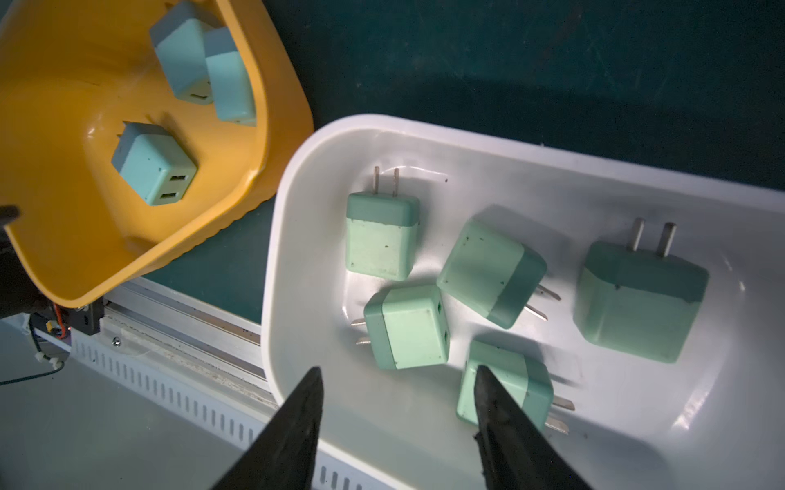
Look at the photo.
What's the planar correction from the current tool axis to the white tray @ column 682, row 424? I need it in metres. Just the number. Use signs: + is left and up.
[-0.163, -0.072]
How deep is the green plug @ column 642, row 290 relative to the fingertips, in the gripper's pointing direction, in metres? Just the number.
0.043
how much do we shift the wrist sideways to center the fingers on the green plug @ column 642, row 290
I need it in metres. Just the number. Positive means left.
-0.117
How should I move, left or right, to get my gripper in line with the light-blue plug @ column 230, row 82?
left
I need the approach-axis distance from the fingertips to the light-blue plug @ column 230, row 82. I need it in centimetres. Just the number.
11.5
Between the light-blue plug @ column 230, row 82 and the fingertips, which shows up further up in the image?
the light-blue plug @ column 230, row 82
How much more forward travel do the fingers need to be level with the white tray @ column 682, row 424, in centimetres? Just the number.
3.2
